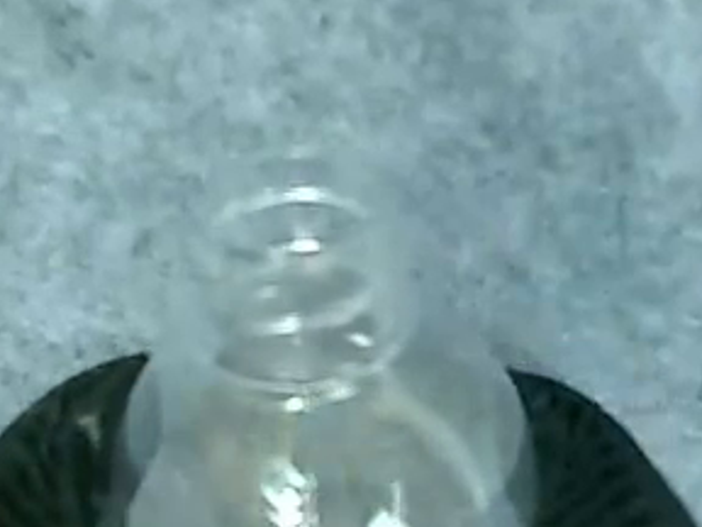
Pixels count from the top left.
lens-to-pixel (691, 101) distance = 4.0 inches
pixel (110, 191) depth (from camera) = 4.9 inches
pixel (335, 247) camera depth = 4.5 inches
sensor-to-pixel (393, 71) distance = 4.2 inches
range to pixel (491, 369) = 4.6 inches
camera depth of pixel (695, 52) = 3.9 inches
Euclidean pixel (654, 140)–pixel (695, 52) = 0.4 inches
